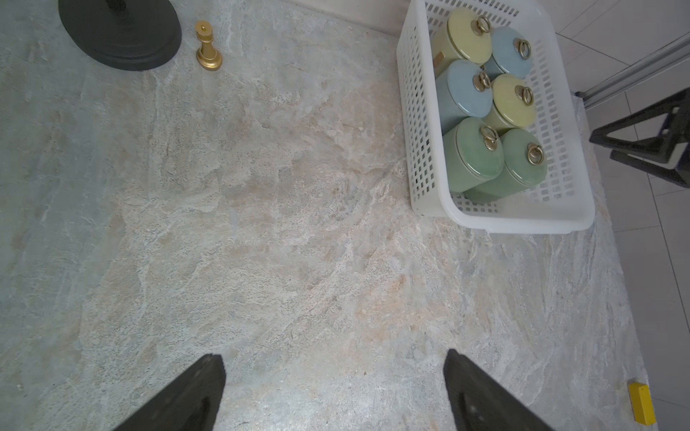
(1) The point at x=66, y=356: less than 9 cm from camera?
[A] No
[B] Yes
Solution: A
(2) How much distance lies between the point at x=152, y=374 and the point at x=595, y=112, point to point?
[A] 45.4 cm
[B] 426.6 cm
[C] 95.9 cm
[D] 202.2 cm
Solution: C
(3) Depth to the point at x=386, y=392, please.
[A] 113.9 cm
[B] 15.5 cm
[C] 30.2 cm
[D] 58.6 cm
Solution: C
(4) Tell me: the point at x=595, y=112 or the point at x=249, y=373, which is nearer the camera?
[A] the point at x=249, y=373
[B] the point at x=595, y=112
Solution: A
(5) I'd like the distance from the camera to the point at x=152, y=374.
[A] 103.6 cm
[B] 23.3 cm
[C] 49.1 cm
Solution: B
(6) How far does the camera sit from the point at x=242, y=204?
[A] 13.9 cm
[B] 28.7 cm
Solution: B
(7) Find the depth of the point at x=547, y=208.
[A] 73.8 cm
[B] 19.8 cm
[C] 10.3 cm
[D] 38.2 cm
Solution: D
